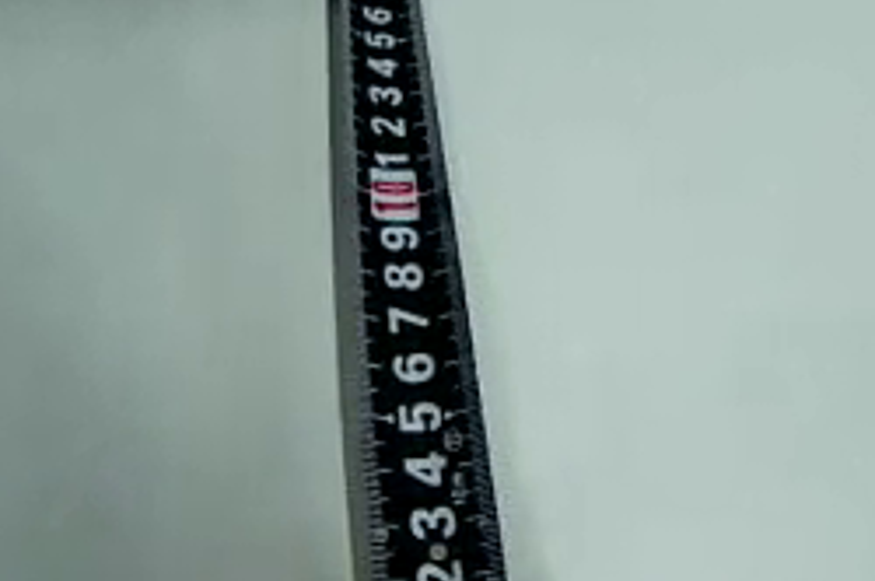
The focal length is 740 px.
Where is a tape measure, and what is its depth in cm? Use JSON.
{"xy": [425, 512], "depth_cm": 13.1}
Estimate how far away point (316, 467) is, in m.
0.147
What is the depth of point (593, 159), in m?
0.180
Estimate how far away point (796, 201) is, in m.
0.174
